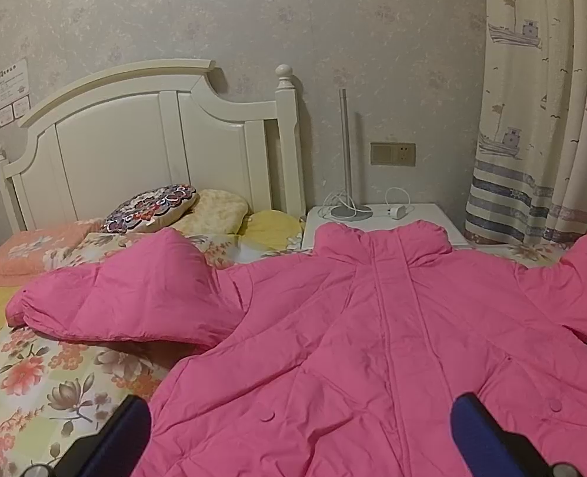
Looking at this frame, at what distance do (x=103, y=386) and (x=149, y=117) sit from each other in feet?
3.989

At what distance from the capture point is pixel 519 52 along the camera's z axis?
86.3cm

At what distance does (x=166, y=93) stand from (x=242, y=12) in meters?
0.427

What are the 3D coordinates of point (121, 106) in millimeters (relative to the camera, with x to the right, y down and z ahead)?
(-697, -564, 1309)

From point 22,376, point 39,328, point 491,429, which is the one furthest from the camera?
point 39,328

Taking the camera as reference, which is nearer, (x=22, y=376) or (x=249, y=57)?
(x=22, y=376)

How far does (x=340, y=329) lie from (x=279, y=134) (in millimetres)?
996

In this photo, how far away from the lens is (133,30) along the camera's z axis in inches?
48.28

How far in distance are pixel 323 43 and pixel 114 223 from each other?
973mm

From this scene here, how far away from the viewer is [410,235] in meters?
0.647

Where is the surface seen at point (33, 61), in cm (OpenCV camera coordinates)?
(-123.9, -92.3, 127.3)

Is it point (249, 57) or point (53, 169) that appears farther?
point (53, 169)

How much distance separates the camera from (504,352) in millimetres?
366

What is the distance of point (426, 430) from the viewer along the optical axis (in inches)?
11.10

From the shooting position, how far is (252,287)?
56.0cm

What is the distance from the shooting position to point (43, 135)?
4.485 feet

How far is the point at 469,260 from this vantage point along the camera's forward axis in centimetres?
58.1

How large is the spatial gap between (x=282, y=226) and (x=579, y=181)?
0.943 meters

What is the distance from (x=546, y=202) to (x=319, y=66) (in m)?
0.900

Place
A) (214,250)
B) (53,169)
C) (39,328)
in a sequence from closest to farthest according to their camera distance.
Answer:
1. (39,328)
2. (214,250)
3. (53,169)

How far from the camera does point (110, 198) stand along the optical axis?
147.9 centimetres

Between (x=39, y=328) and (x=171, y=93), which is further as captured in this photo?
(x=171, y=93)

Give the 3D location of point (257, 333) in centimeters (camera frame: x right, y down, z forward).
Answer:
(-4.6, 12.0, 45.3)
